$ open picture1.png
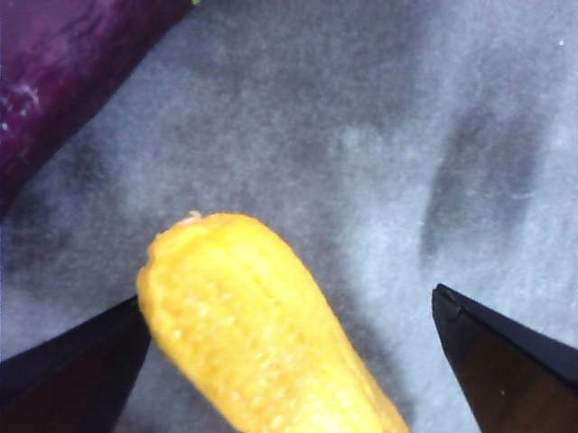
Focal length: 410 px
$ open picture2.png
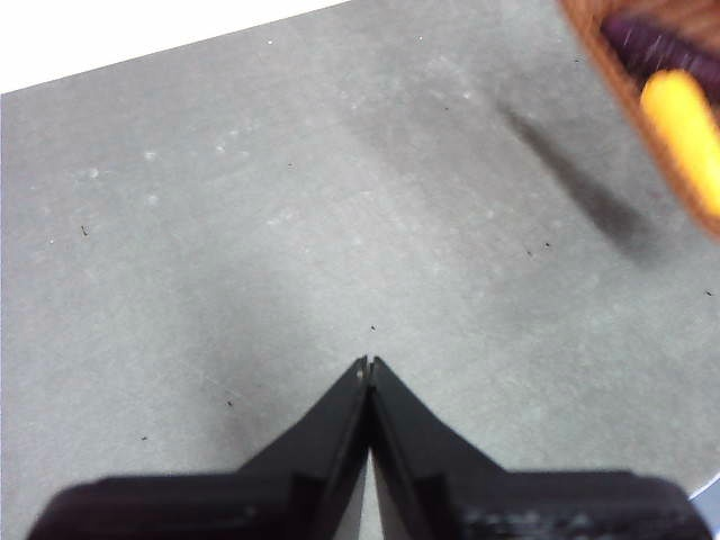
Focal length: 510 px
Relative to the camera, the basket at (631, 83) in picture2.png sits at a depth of 37.2 centimetres.
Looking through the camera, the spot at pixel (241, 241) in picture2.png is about 54.2 centimetres away.
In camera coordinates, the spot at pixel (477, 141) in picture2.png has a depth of 63.3 centimetres.
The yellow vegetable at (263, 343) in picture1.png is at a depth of 10.7 centimetres.
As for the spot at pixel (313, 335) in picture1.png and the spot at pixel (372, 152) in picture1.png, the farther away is the spot at pixel (372, 152) in picture1.png.
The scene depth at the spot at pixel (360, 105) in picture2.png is 66.8 centimetres.
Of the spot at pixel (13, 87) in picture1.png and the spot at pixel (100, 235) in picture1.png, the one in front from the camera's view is the spot at pixel (13, 87) in picture1.png.
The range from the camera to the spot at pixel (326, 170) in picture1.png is 14.2 centimetres.
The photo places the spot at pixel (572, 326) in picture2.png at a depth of 49.4 centimetres.
